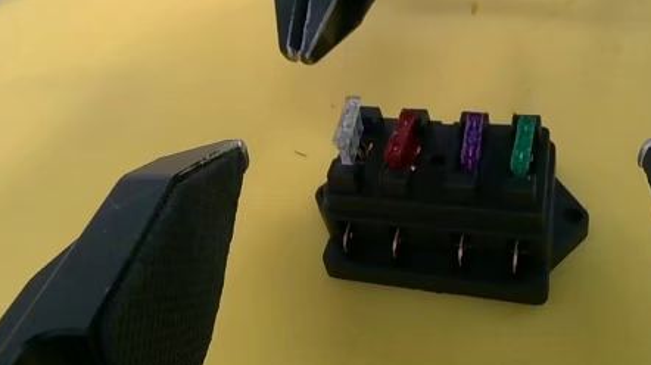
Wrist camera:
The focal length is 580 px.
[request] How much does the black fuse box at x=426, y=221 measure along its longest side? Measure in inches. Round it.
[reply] about 3 inches
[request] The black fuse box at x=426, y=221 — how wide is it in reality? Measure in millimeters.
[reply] about 50 millimeters
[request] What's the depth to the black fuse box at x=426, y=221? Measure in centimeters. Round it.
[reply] about 16 centimeters
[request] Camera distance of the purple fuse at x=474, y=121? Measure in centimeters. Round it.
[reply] about 16 centimeters
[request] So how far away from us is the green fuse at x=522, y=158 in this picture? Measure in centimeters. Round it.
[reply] about 15 centimeters
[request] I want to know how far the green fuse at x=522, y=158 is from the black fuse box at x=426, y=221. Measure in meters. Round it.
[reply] about 0.03 meters
